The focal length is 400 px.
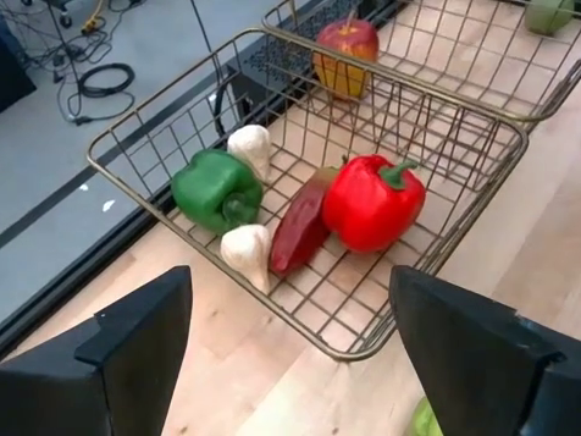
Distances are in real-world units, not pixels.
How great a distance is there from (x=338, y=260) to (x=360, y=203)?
0.232 ft

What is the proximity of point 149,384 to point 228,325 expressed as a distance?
0.284 meters

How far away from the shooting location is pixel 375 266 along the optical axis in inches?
14.68

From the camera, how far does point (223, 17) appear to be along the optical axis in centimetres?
226.3

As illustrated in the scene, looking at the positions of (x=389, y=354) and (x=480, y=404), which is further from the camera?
(x=389, y=354)

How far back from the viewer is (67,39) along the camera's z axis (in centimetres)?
229.2

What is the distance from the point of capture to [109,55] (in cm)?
215.5

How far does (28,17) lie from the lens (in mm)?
2473

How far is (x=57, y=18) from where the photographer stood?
95.56 inches

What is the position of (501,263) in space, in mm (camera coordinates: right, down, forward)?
(186, 40, 368)

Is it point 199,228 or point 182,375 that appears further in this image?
point 199,228

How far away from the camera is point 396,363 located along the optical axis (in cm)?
32.3

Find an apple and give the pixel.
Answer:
(346, 47)

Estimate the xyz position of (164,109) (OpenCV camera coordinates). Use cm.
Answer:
(-59.5, -51.0, 180.9)

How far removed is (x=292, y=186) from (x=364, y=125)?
0.397ft

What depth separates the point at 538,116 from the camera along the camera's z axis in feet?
0.982

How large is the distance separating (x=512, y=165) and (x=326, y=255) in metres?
0.171

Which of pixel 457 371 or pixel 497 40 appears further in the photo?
pixel 497 40
